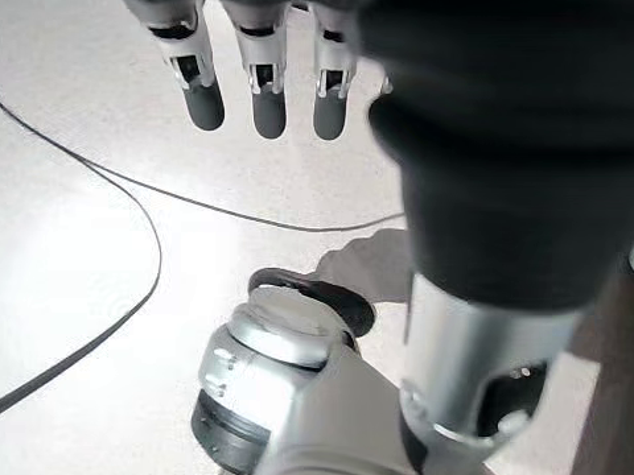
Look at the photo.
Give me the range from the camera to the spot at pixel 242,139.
About 59.1 centimetres.
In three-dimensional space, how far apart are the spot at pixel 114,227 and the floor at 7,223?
About 15.7 centimetres.
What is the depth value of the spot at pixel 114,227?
About 58.2 centimetres.
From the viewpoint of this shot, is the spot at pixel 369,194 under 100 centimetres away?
Yes.
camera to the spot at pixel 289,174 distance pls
About 59.7 centimetres.
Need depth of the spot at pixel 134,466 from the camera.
About 58.6 centimetres.
